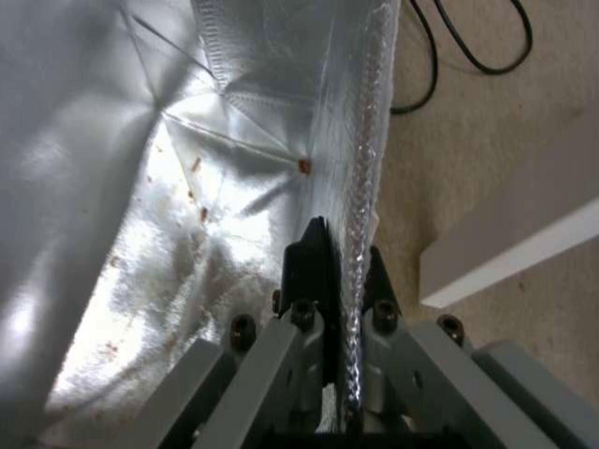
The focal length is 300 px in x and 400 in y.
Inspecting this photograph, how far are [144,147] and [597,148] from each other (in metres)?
0.387

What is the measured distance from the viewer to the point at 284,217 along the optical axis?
0.352 metres

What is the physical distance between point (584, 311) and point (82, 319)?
549mm

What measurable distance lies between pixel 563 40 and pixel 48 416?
75.6 cm

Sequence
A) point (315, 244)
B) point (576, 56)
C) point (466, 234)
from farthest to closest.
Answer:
point (576, 56) > point (466, 234) > point (315, 244)

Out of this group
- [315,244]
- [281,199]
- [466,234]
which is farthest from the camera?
[281,199]

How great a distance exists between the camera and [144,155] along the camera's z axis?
34.5cm

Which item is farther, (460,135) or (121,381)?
(460,135)

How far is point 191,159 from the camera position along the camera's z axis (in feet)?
1.163

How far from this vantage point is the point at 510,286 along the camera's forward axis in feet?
1.148

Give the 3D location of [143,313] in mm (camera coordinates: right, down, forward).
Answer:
(-161, 69, 312)

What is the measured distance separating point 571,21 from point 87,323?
745 mm

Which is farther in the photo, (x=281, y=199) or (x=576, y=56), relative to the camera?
(x=576, y=56)

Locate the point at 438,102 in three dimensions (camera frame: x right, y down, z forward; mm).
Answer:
(193, -126, 415)

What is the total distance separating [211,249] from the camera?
336 millimetres

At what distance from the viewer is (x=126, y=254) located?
1.059 ft

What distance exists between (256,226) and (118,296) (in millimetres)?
152

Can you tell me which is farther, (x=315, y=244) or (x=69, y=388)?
(x=69, y=388)

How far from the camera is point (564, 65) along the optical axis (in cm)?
45.3

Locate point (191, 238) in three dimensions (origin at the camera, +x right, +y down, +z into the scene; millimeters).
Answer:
(-119, 11, 336)

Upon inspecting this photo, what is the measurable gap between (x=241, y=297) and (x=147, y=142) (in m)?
0.172

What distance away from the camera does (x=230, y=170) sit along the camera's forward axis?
359 millimetres

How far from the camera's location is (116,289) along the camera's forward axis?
314 millimetres
